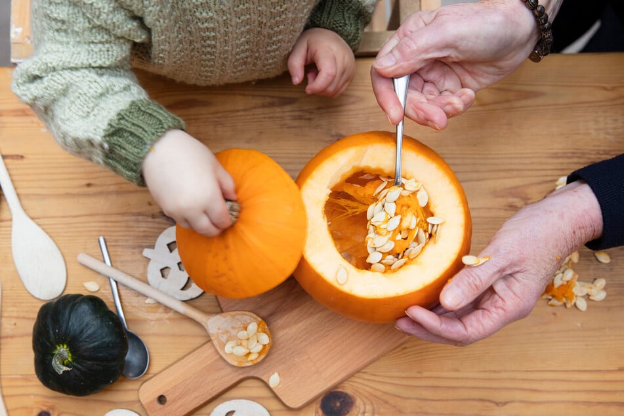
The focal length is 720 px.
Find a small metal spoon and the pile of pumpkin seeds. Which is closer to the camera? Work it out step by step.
Small metal spoon: at (134, 342), depth ≈ 73.0 cm
Pile of pumpkin seeds: at (397, 225), depth ≈ 65.5 cm
Comparison: 65.5 < 73.0
Closer: pile of pumpkin seeds
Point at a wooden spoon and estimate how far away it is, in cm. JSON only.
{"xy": [211, 322], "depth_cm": 72.5}
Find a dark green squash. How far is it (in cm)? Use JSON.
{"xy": [79, 345], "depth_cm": 68.0}
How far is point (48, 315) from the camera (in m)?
0.697
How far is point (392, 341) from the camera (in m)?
0.732
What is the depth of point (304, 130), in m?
0.766
